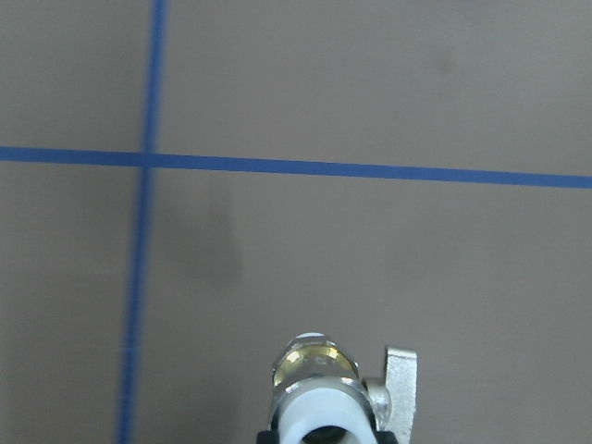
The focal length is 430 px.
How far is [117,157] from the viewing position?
33.4 centimetres

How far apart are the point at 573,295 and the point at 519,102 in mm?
171

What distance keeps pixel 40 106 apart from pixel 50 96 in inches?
0.43

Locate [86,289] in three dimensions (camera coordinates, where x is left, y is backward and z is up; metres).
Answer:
(0.160, -0.328, -0.050)

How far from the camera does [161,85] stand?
0.340 metres

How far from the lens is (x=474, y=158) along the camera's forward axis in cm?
36.1

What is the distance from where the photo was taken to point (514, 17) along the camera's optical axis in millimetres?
370

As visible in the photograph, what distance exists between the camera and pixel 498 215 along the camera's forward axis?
0.360 meters

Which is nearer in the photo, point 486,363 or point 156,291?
point 156,291

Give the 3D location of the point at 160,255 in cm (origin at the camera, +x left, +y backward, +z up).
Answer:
(10.5, -33.4, -2.5)

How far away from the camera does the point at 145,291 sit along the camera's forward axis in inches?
13.07

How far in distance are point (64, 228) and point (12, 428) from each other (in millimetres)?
154

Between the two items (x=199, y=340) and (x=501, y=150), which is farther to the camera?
(x=501, y=150)

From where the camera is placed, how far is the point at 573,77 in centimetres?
37.2

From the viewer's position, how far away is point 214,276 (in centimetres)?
33.7

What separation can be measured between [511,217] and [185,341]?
0.286 meters

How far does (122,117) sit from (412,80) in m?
0.237

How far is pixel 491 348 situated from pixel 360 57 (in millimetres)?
264

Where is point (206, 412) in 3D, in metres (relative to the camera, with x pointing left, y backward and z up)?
(0.069, -0.333, -0.146)

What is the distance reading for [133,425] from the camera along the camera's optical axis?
12.89 inches

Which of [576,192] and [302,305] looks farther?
[576,192]
